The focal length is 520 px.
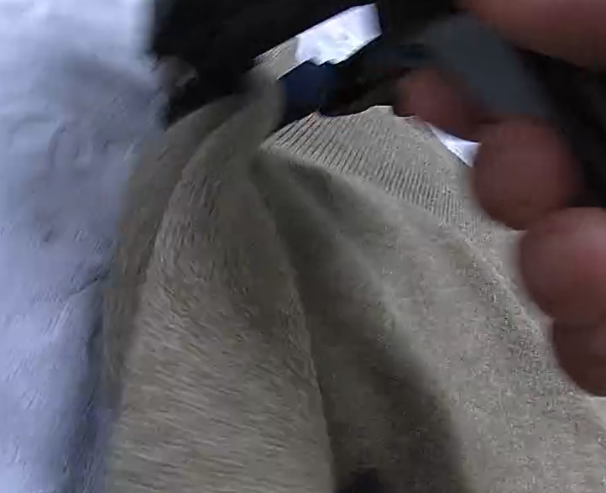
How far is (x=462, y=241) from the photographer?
0.850ft

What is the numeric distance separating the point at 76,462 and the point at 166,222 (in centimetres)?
5.9

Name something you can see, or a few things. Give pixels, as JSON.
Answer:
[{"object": "sweater", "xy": [227, 450]}]

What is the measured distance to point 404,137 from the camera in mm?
316

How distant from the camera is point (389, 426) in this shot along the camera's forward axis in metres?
0.140

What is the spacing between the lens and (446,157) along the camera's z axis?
34.0cm

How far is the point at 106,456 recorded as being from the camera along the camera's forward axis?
0.103 meters

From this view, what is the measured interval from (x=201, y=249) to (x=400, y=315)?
0.081 metres

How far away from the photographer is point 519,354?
21.7 cm

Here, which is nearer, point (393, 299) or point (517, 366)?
point (393, 299)

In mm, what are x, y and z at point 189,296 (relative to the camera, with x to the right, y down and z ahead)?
(-25, 11, 113)

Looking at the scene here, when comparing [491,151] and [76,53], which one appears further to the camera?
[76,53]

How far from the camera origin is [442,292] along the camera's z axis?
0.680 ft

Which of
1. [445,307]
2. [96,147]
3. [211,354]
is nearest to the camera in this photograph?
[211,354]

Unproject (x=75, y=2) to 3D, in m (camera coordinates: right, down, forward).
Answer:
(-0.100, -0.118, 0.205)

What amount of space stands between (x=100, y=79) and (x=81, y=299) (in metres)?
0.099

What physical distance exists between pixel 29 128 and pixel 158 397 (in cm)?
10.3

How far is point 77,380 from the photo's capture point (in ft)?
0.361
